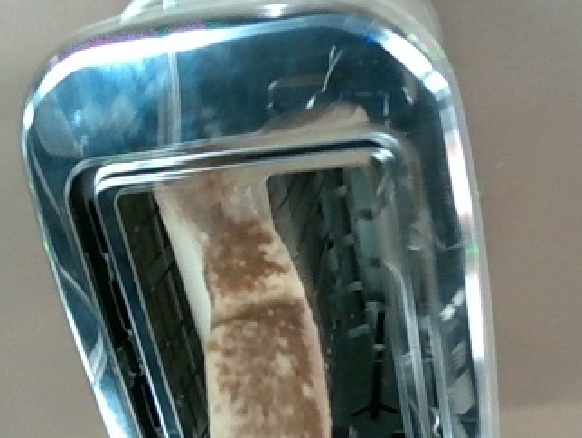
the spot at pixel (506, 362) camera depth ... 453mm
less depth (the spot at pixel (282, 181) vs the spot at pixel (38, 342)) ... the spot at pixel (282, 181)
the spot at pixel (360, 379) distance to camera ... 345mm
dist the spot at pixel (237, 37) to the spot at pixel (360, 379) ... 193mm
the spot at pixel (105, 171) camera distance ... 239mm
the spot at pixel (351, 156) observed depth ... 223mm
